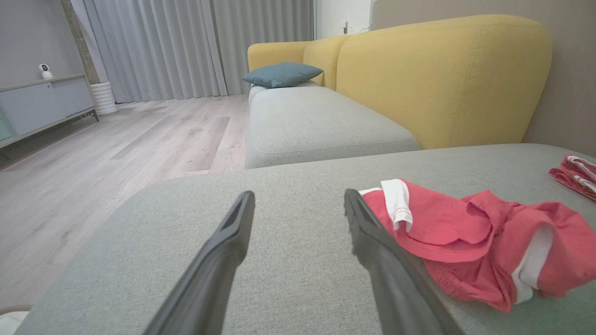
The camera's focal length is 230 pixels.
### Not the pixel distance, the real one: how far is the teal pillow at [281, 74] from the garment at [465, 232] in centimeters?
167.7 centimetres

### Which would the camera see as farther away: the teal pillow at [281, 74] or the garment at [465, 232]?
The teal pillow

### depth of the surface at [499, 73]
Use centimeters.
58.6 centimetres

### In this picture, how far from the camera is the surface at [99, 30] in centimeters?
290.4 centimetres

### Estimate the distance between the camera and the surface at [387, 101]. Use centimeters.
96.9 centimetres

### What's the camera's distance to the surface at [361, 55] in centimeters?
118.6 centimetres

